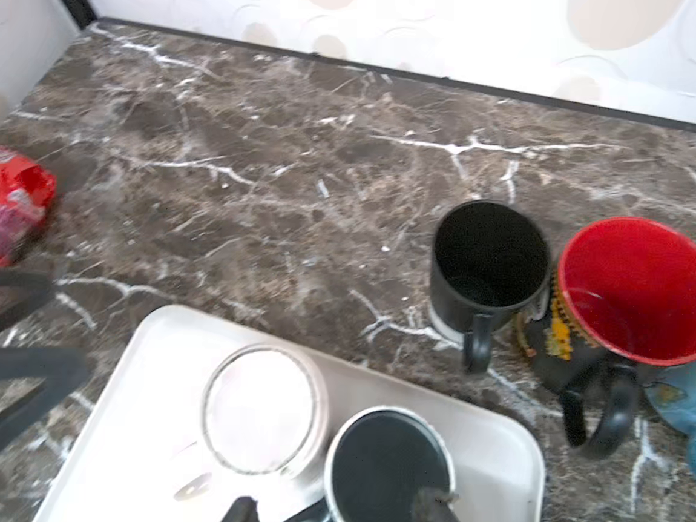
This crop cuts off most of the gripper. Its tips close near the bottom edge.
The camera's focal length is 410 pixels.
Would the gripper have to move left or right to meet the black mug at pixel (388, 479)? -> Right
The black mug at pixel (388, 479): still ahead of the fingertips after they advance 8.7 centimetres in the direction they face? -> Yep
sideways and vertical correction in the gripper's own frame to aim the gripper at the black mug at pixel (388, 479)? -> 3.3 centimetres right; 12.6 centimetres down
